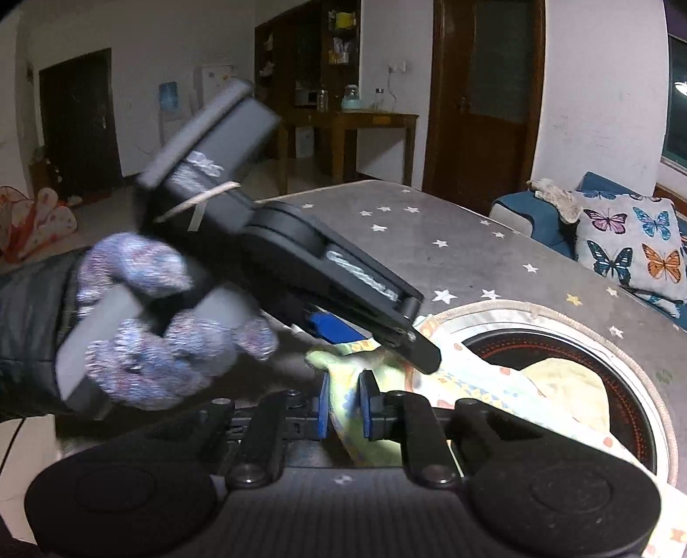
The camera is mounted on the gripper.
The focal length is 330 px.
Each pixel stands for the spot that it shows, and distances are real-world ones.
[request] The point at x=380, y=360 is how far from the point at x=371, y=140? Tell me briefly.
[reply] 9.3 feet
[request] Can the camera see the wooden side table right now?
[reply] Yes
